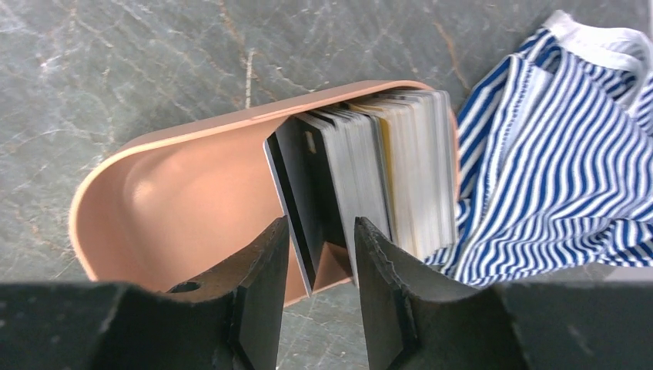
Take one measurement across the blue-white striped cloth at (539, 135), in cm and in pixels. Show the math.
Actual size ≈ 18.3 cm
Endpoints: (539, 29), (539, 273)
Apparent size = 273 − 29 = 244 px
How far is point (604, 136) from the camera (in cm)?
23.7
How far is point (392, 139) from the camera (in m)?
0.15
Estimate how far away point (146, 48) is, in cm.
15.8
